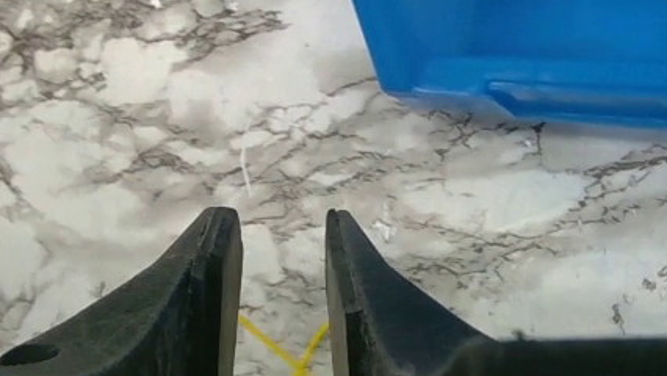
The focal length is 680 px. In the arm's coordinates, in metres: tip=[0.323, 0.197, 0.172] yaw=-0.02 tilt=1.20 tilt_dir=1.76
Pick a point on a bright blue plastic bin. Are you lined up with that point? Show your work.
Bright blue plastic bin: at (436, 16)
Where the gripper would land if it went straight down: (473, 273)
Gap right in the image ≈ 0.006 m, ignoring height (the point only appears left of the landing spot because of the viewpoint)
Gap up in the image ≈ 0.093 m
Image right, in the arm's axes = (cos(yaw), sin(yaw)) = (cos(-0.02), sin(-0.02)) = (1.000, -0.020)
Image up, in the arm's axes = (-sin(yaw), cos(yaw)) = (0.020, 1.000)
Move = gap right × image right + gap up × image up = 0.006 × (1.000, -0.020) + 0.093 × (0.020, 1.000) = (0.008, 0.093) m
New position = tip + move = (0.323, 0.197) + (0.008, 0.093) = (0.331, 0.290) m
Length of the move = √(0.008² + 0.093²) = 0.093 m
Lined up (within 0.02 m)? 0.093 ≥ 0.02, so no
